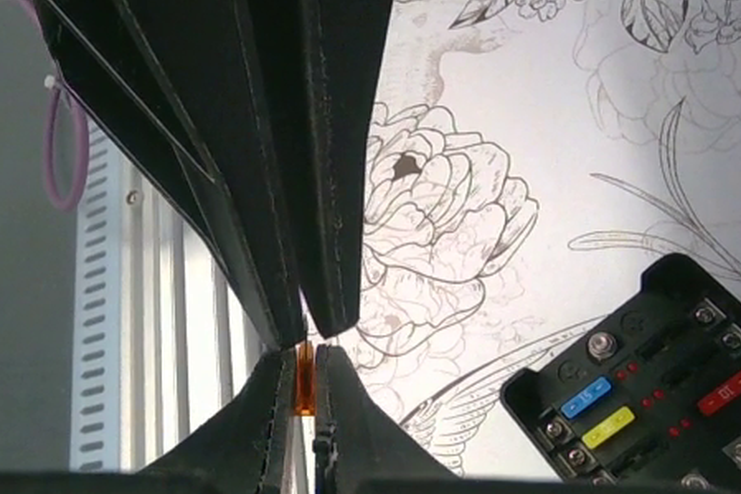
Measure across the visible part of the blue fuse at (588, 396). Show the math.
Real span ≈ 1.9 cm
Endpoints: (565, 414), (607, 382)
Span in pixels = sqrt((607 - 565)^2 + (414 - 382)^2) = 53 px
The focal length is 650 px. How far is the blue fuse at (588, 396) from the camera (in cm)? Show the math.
Depth = focal length * real span / span in pixels = 650 * 1.9 / 53 = 23.3 cm
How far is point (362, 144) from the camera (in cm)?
11.4
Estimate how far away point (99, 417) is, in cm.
38.4
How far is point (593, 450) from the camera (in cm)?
23.2
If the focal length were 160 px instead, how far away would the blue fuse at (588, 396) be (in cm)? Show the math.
Depth = focal length * real span / span in pixels = 160 * 1.9 / 53 = 5.7 cm
